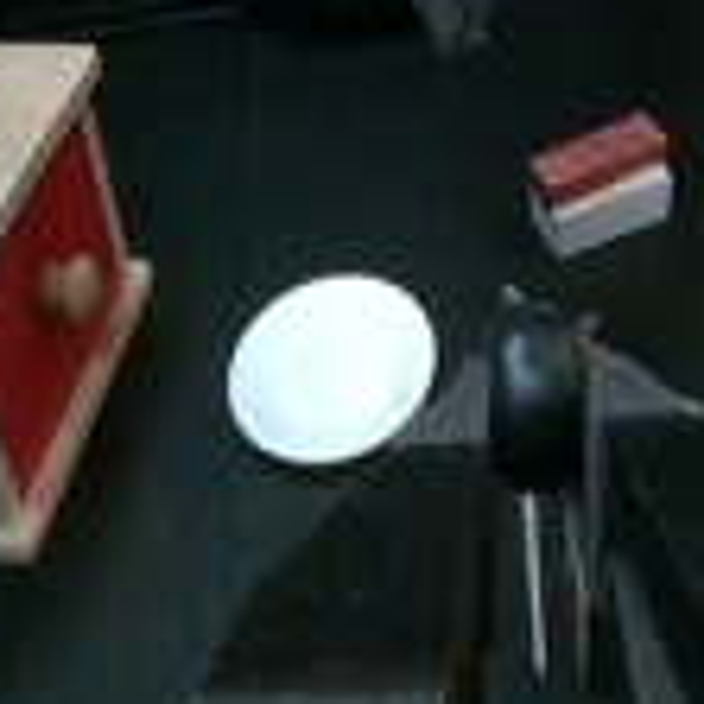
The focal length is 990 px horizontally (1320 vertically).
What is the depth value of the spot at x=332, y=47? 68.1 centimetres
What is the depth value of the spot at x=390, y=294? 50.6 centimetres
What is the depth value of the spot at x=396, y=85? 64.1 centimetres
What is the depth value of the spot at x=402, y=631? 8.2 centimetres
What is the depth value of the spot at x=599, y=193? 51.5 centimetres
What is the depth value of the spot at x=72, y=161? 47.2 centimetres
